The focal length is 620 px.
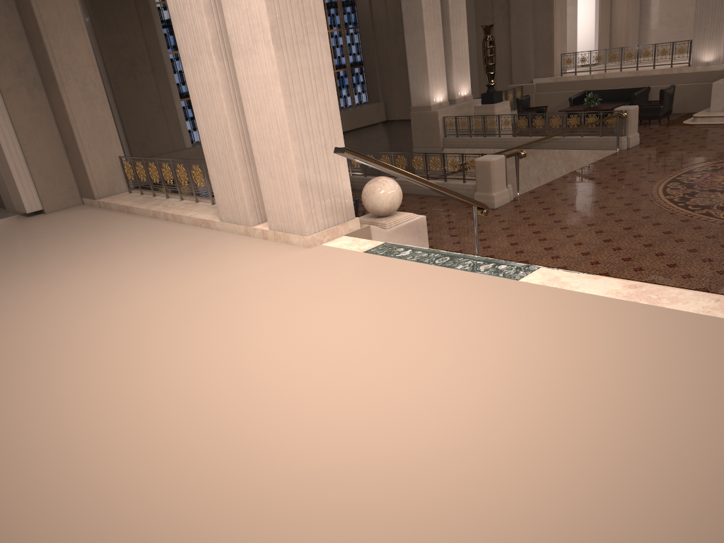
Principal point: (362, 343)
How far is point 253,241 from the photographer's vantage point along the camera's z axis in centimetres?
714

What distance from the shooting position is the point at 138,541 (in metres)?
2.79

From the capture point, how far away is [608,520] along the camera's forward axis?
250cm

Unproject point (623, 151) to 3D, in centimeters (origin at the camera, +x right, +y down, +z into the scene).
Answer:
(551, -404, 1314)

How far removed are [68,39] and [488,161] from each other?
22.6 ft

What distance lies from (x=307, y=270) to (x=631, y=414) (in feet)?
11.6

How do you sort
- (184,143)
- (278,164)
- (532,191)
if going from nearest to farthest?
(278,164)
(532,191)
(184,143)

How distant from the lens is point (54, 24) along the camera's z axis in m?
9.51

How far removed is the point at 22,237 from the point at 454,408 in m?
8.19

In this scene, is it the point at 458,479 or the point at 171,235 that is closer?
the point at 458,479

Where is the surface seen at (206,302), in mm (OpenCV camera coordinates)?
(-1376, -354, 5499)

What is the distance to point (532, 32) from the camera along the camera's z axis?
18.7 m

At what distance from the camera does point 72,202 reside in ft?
35.9

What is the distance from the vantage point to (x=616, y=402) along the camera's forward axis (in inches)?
127

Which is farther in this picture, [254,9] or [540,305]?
[254,9]

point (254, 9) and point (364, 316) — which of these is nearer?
point (364, 316)

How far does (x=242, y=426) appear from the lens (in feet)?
11.6

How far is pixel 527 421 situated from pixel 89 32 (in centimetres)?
1796

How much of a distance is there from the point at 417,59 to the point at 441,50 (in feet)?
2.24

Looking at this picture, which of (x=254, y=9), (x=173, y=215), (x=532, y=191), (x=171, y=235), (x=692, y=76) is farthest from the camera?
(x=692, y=76)

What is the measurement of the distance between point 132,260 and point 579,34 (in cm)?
2009

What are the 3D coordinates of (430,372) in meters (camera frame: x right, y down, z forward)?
(0.42, 0.18, 3.80)

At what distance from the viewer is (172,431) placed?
11.8 feet
